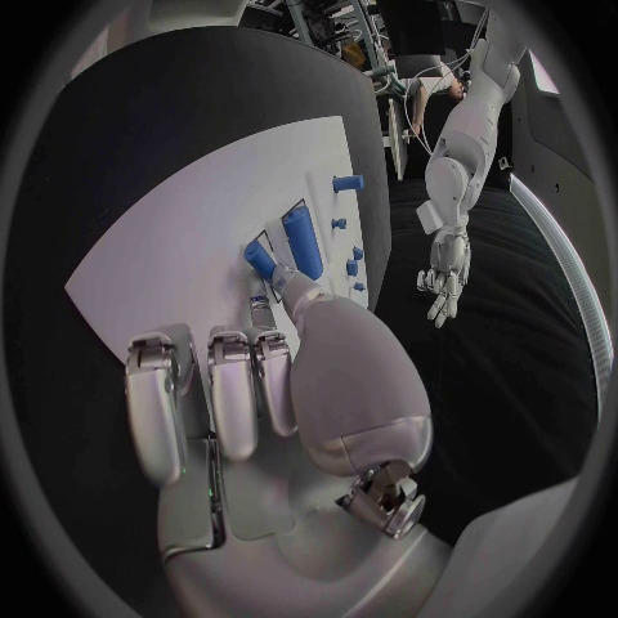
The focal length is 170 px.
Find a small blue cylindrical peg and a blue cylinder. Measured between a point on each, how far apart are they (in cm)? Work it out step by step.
Small blue cylindrical peg: at (344, 183), depth ≈ 21.7 cm
Blue cylinder: at (299, 228), depth ≈ 15.1 cm
Offset in the image plane ≈ 10.3 cm
Depth offset = 21.7 − 15.1 = 6.6 cm
Straight-line distance = √(offset in the image plane² + depth offset²) = √(10.3² + 6.6²) = 12.2 cm
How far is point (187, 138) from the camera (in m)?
0.084
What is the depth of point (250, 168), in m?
0.130
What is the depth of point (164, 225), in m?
0.086
